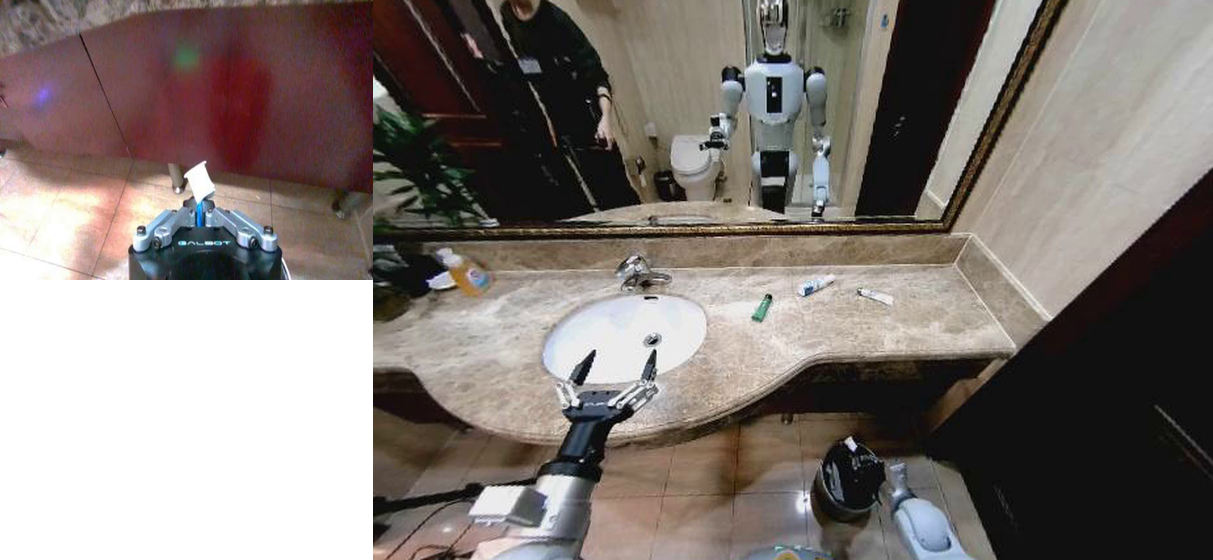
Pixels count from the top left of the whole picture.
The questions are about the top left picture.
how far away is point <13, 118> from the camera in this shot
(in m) 0.647 m
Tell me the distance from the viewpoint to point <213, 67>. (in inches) 15.0 in
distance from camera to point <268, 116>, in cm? 42.1 cm
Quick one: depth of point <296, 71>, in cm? 34.8 cm
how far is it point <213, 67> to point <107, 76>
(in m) 0.252 m
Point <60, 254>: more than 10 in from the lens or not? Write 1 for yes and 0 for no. 1
